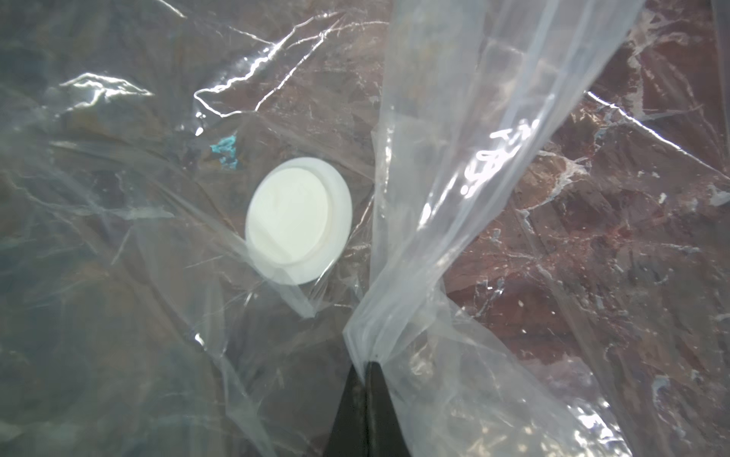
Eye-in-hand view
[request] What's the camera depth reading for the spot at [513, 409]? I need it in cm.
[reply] 12.5
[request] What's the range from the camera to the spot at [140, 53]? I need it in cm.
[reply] 18.3
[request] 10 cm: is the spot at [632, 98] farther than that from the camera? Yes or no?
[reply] Yes.
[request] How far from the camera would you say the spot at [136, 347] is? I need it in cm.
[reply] 13.0
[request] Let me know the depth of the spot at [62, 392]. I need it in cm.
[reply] 12.3
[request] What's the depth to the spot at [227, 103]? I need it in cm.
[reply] 17.3
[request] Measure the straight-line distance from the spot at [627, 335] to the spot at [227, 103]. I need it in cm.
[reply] 27.1
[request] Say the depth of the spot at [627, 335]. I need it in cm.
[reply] 13.6
